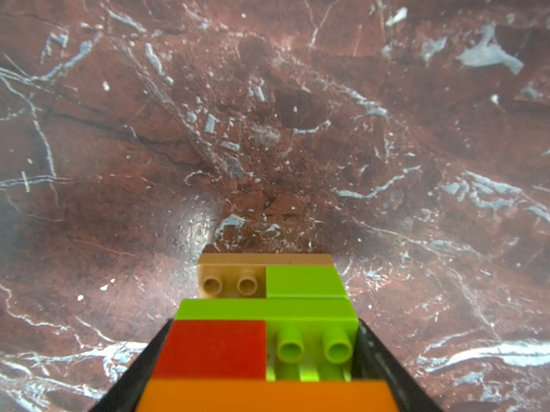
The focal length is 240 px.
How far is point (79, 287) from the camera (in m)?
0.128
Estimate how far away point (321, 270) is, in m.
0.109
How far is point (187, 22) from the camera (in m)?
0.093
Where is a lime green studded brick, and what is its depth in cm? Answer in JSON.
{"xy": [292, 281], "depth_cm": 10.2}
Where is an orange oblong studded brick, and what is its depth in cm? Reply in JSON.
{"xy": [210, 396], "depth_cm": 6.1}
